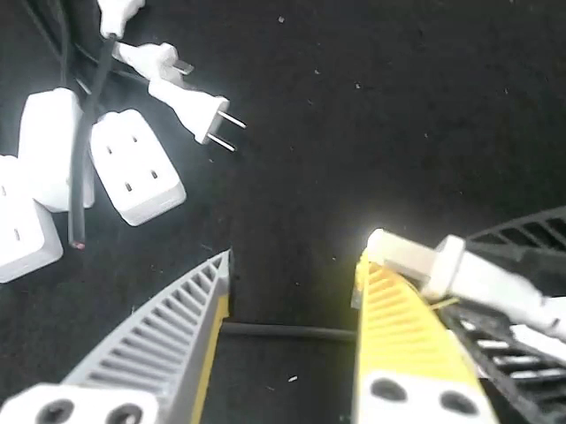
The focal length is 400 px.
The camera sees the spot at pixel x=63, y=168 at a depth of 7 inches.
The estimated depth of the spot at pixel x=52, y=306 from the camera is 7 inches.
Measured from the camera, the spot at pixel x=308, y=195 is 8 inches away.
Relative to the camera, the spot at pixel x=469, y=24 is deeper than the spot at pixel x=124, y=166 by 3 inches.
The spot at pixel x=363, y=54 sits 9 inches from the camera.
